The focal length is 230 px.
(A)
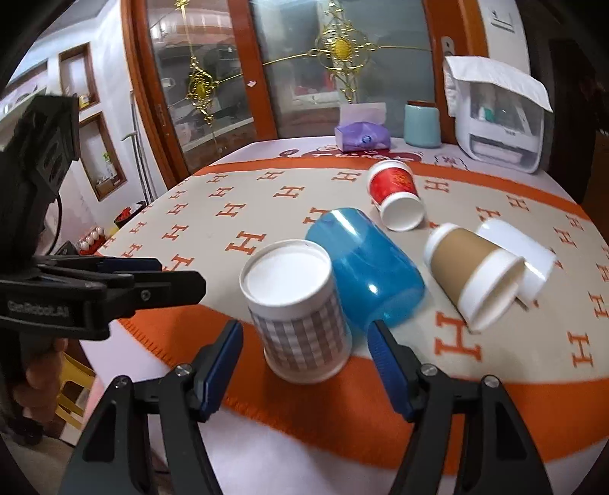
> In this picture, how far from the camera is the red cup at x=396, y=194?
23.9 cm
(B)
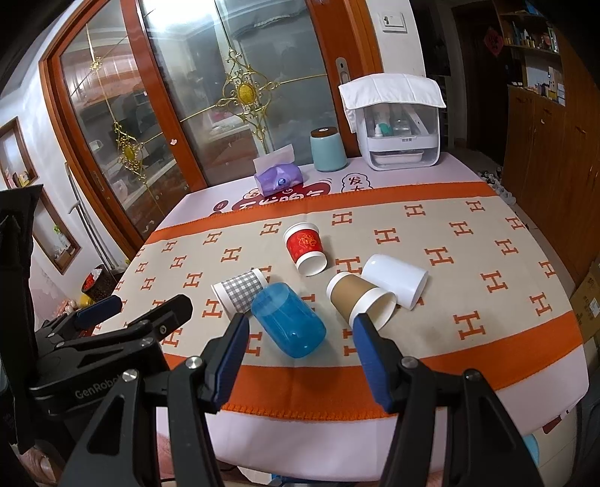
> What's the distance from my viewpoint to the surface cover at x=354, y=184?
61.5 cm
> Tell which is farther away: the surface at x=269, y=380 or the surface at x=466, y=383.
the surface at x=269, y=380
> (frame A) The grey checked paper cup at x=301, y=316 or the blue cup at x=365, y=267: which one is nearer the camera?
the grey checked paper cup
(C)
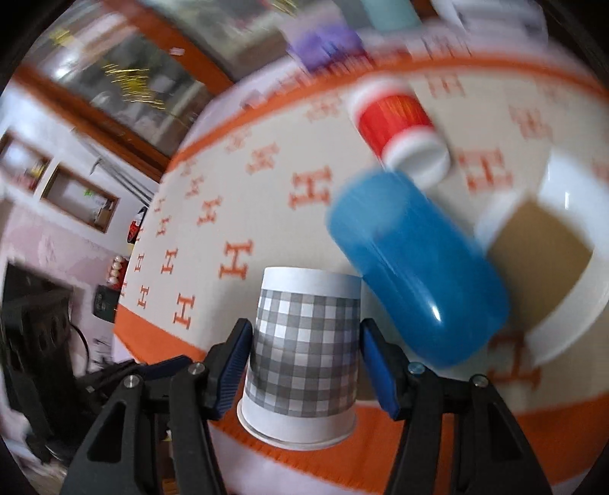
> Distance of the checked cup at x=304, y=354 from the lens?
9.7 cm
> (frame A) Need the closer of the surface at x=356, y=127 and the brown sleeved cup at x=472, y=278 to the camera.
the brown sleeved cup at x=472, y=278
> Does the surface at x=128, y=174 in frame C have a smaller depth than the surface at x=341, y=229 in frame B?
no
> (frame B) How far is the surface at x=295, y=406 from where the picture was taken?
25.3 cm
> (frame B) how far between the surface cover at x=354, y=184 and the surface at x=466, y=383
61.7 cm
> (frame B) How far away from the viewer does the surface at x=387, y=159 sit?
61.2 cm
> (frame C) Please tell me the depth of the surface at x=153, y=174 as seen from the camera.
108.2 cm
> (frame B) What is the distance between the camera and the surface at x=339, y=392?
25.5 cm
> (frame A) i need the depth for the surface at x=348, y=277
16.2 cm
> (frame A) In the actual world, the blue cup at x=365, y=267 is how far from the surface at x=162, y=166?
145.4 cm
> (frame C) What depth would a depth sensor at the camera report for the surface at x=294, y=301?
10.5 cm
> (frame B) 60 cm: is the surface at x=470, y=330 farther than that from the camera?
no
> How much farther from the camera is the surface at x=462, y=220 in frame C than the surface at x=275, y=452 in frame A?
2.3 cm
